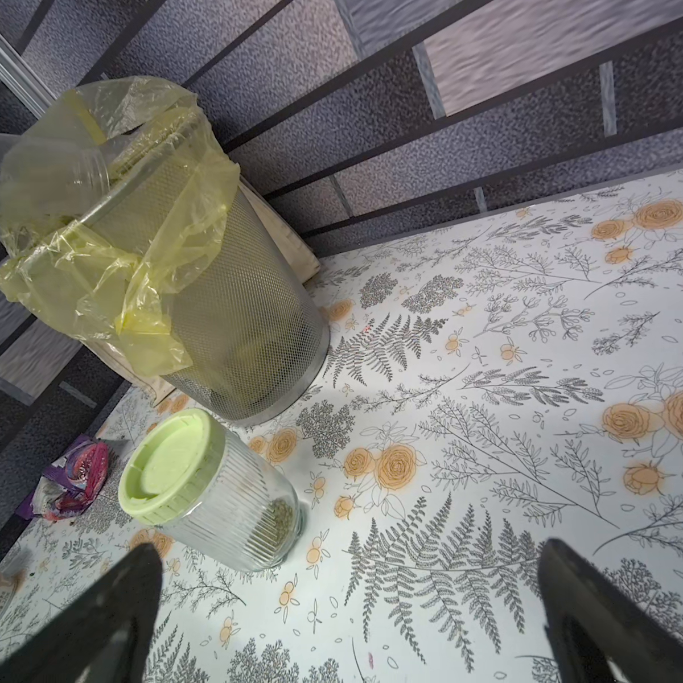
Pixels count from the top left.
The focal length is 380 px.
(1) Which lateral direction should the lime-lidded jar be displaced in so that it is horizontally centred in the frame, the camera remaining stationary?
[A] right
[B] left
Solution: A
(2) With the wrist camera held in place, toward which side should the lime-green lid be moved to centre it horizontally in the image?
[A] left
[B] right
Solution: B
